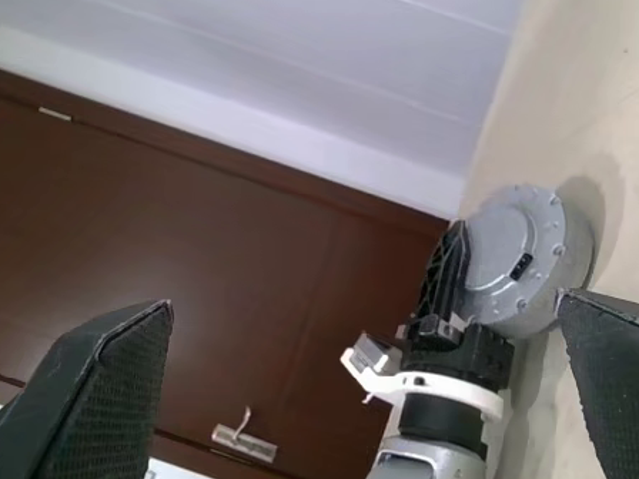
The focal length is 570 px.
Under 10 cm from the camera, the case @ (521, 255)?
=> No
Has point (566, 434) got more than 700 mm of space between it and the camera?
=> No
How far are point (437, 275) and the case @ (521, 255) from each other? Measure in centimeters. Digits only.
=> 5
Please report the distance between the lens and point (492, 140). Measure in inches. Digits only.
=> 28
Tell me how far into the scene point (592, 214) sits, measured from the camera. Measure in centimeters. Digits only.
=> 33
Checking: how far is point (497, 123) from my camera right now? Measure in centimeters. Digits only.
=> 73
